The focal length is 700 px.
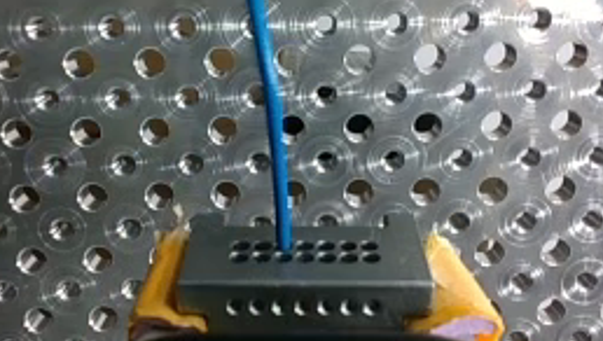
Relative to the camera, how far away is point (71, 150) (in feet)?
0.678

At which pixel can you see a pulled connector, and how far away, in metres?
(305, 265), 0.115 metres

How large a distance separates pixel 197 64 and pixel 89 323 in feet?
0.293

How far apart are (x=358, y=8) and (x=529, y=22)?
4.8 centimetres

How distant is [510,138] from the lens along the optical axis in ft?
0.681

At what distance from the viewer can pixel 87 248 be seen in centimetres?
21.5

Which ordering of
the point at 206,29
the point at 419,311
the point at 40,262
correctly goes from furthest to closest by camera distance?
the point at 40,262, the point at 206,29, the point at 419,311

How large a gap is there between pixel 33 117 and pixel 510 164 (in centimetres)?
14.0

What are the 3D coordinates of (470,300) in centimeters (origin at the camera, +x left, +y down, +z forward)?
(-2.8, 2.1, 11.5)

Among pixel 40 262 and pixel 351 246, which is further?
pixel 40 262

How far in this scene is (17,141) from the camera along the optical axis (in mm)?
207

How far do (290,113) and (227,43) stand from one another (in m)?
0.027

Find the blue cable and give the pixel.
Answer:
(262, 57)

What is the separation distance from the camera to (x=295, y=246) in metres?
0.119

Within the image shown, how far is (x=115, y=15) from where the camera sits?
0.196 metres

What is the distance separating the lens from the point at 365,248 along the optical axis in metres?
0.120

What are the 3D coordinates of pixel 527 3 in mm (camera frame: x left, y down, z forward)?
(-63, -47, 197)

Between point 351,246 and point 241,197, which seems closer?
point 351,246

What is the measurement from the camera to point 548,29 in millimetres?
199
